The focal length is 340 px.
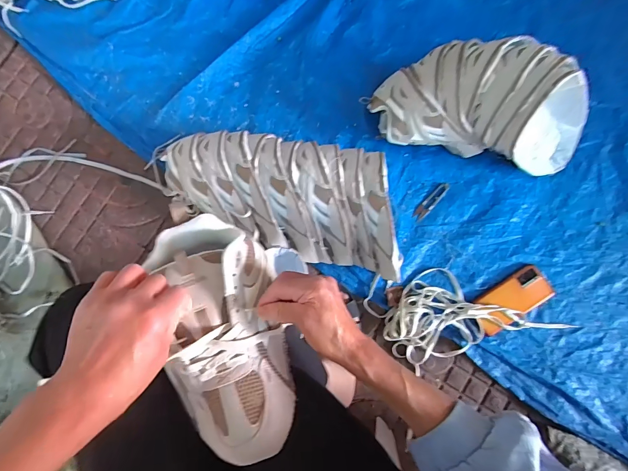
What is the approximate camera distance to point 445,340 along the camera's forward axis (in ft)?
2.309

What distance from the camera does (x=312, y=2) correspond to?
0.819 metres

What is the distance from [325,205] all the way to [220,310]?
0.313 m

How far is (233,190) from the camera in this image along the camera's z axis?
0.599m

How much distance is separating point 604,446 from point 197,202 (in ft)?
2.904

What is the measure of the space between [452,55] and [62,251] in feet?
2.767

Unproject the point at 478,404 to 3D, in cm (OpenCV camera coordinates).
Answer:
(32.7, 34.1, 69.7)

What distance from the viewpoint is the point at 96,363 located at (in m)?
0.207

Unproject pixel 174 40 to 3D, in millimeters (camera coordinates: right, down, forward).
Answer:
(-320, -442, 782)

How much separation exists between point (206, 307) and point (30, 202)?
0.634 m

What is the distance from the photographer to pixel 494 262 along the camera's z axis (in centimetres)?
73.8

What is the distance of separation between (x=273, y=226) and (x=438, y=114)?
0.359 metres

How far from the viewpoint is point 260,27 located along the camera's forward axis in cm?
79.5

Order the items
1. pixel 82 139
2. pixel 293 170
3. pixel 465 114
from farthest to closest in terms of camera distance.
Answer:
pixel 82 139 → pixel 465 114 → pixel 293 170

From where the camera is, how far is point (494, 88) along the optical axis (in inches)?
24.24

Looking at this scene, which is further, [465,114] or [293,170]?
[465,114]

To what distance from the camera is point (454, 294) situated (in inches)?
28.31

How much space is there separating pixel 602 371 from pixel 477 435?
0.605m

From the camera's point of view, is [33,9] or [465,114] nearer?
[465,114]

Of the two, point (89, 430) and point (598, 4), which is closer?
point (89, 430)

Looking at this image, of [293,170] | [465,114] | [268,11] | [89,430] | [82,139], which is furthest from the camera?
[268,11]

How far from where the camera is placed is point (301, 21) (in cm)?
81.2

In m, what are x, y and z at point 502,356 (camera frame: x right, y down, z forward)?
(0.370, 0.241, 0.698)
